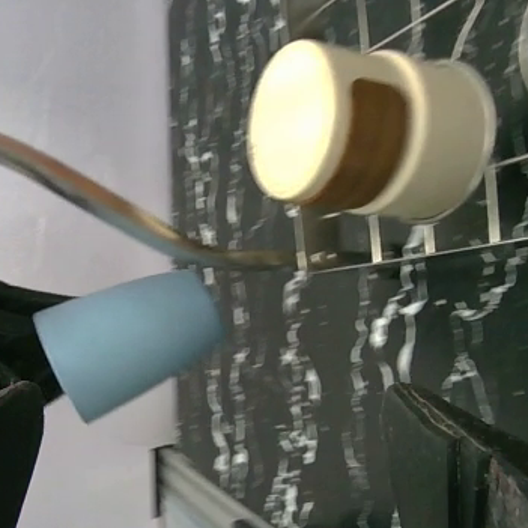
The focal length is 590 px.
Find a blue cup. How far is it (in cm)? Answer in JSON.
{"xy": [115, 340], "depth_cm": 34.7}
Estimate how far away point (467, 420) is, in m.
0.11
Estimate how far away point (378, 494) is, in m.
0.41
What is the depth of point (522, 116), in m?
0.30
